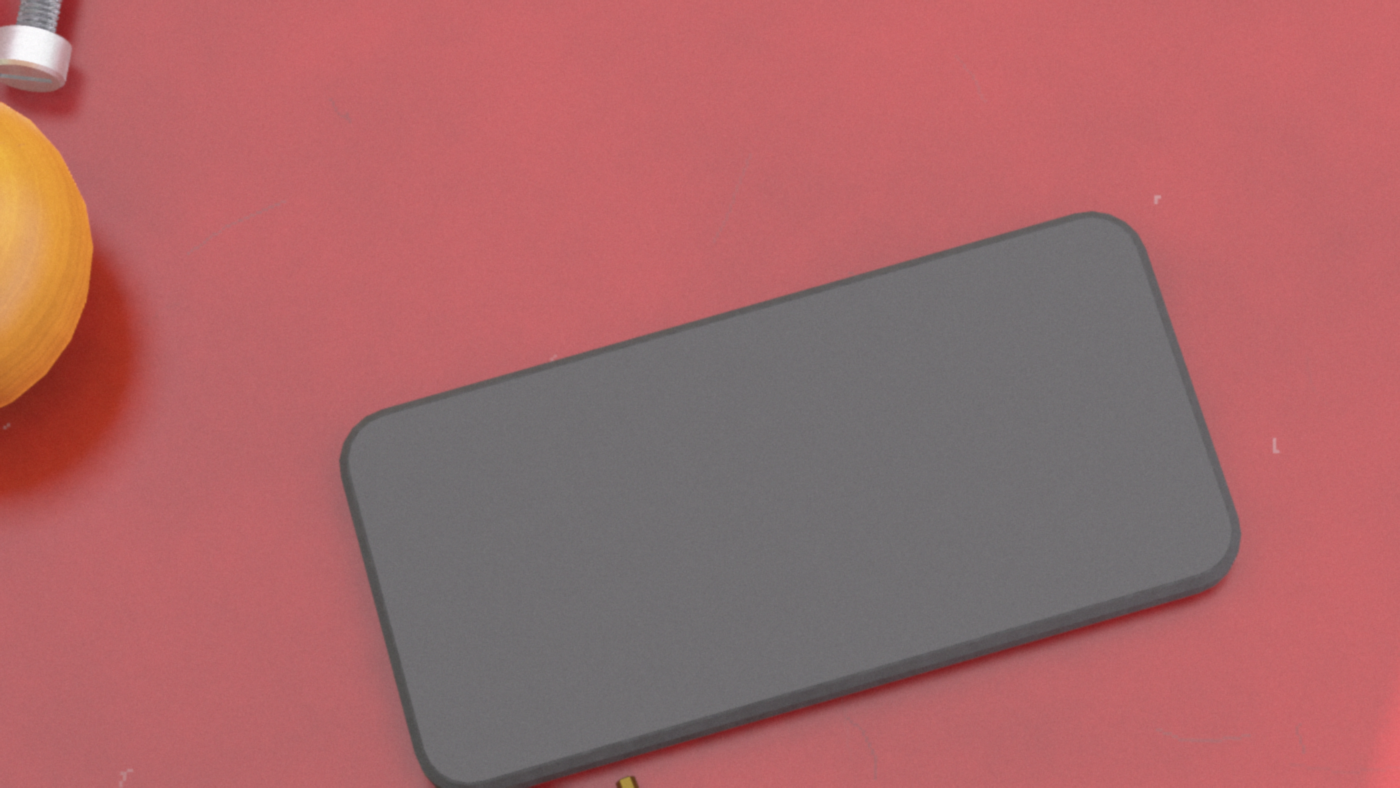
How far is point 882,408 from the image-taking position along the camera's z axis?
68.7 centimetres

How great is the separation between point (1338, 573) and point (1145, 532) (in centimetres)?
3.8

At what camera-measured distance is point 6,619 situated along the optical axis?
2.263 ft

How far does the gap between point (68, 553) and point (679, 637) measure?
0.118 m

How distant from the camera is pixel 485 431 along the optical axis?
0.689 meters

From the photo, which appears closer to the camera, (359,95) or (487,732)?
(487,732)

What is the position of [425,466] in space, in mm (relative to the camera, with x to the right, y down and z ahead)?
(-51, 14, 687)

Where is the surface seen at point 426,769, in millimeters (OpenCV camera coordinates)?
(-50, 69, 671)

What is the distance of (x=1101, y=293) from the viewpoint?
2.273 feet

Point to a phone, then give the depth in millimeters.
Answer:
(786, 504), 683 millimeters

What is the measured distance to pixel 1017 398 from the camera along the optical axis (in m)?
0.687

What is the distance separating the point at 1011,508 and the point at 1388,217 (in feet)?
0.312

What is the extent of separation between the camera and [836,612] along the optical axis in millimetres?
676

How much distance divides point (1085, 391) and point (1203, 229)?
43 mm

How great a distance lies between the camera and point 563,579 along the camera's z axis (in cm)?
68.0

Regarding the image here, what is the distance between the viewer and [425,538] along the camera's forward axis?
0.683 m
